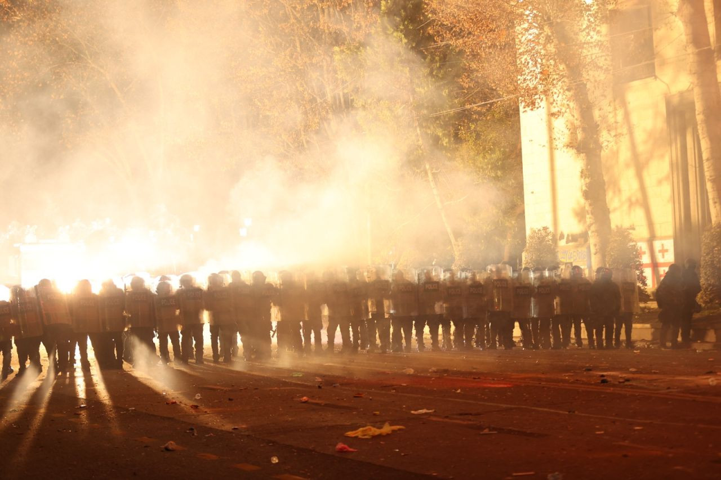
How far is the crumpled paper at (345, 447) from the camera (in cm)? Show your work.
Edge pixels: (334, 448), (356, 450)
Real size ≈ 17.9 cm
Size in the image = √((356 − 334)² + (450 − 448)²) = 22 px
Focal length ≈ 920 px
Depth = focal length × real size ÷ size in the image = 920 × 17.9 ÷ 22 = 748.5 cm
